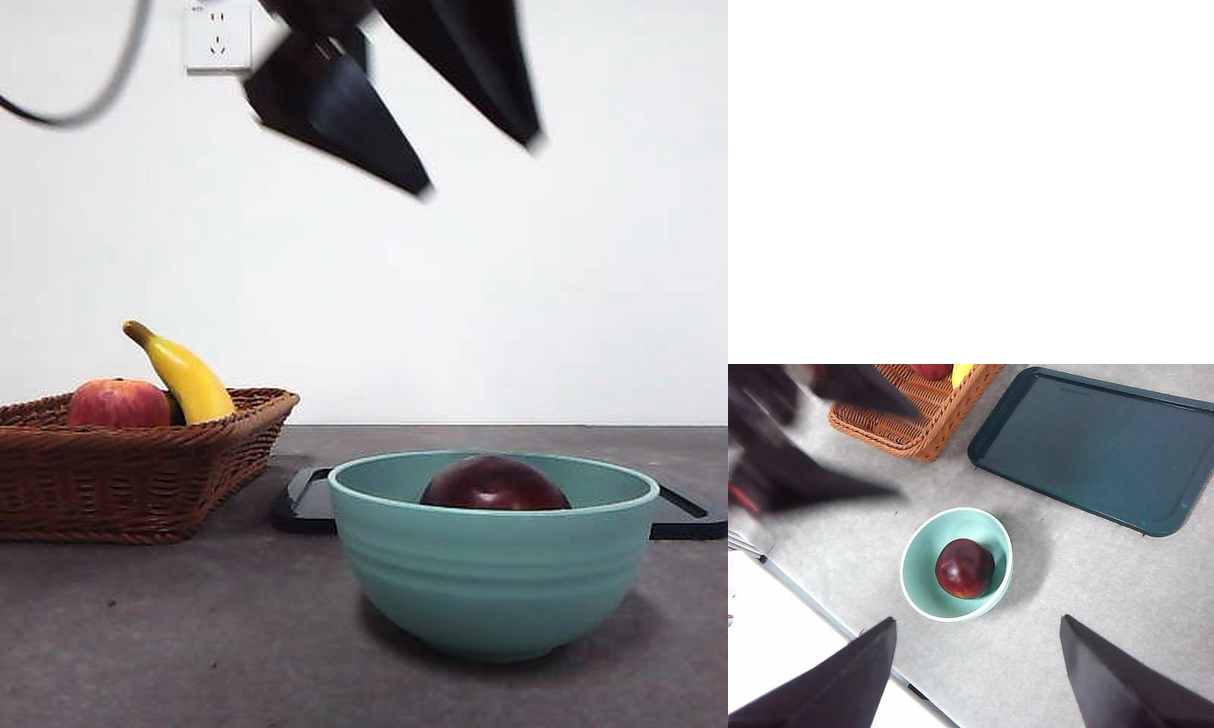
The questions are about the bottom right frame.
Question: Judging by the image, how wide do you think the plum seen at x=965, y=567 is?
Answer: 59 mm

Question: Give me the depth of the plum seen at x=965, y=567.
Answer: 331 mm

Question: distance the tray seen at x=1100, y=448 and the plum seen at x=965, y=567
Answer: 209 mm

